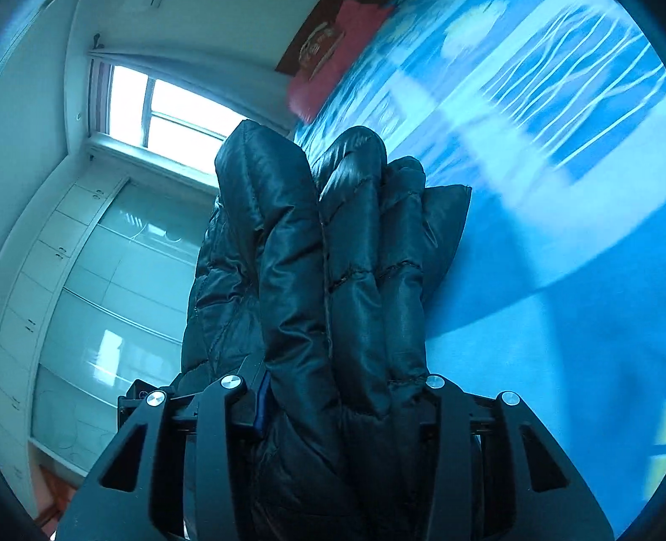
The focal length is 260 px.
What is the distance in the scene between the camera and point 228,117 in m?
1.798

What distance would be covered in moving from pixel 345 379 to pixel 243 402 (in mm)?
37

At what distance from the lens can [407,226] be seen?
0.109 m

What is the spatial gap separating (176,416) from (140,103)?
9.270ft

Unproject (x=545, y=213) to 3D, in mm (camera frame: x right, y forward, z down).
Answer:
(105, 94, -28)

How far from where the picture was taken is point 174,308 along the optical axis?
1961 millimetres

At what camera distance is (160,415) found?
54 mm

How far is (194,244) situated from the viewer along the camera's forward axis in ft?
7.626

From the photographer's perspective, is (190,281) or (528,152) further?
(190,281)

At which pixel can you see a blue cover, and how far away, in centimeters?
(545, 292), 8.7 centimeters

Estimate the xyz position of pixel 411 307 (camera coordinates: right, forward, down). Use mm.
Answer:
(31, 98, 14)

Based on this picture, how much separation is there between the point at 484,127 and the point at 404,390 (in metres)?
0.183

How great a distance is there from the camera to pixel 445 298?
0.142m

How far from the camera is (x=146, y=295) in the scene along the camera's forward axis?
6.065ft

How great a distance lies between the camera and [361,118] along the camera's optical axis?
418mm

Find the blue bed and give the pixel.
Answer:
[566, 259]

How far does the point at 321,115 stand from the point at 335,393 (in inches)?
47.35

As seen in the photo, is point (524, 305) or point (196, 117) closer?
point (524, 305)

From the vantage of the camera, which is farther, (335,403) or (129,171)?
(129,171)
